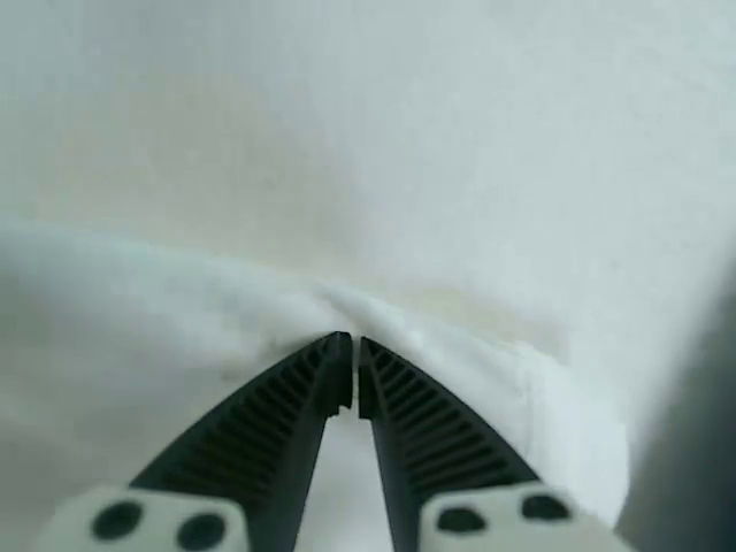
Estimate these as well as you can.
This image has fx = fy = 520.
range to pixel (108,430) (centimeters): 13.6
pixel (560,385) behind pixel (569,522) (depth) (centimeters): 6.4
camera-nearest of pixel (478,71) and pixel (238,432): pixel (238,432)
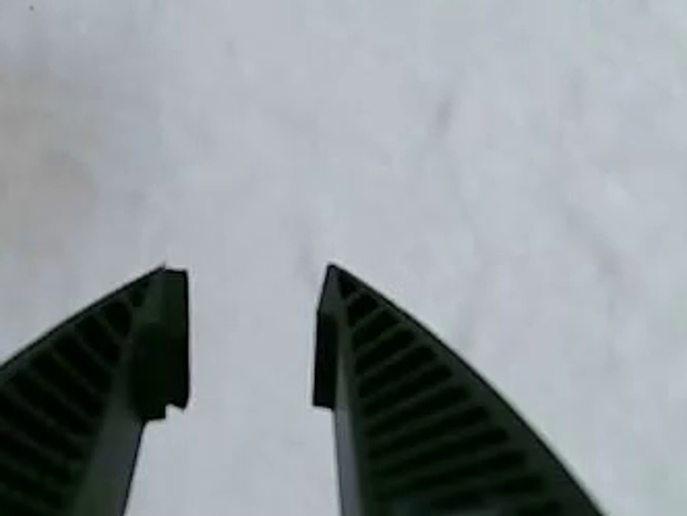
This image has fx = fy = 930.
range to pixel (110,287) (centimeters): 18.3
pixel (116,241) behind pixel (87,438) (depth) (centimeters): 8.3
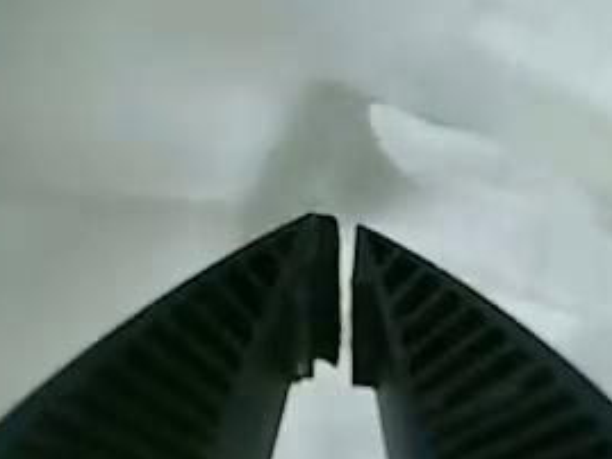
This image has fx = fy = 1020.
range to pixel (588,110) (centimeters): 17.7
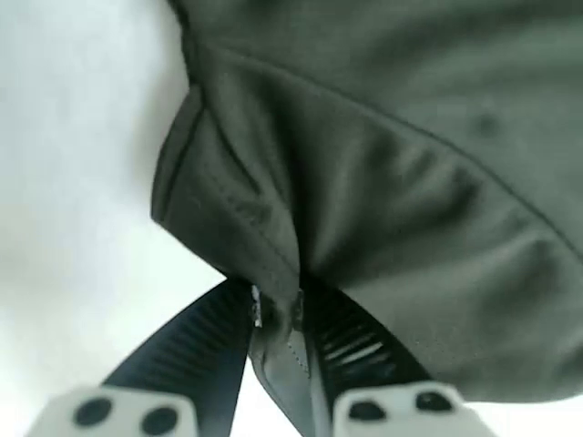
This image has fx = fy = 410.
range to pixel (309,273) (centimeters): 12.7
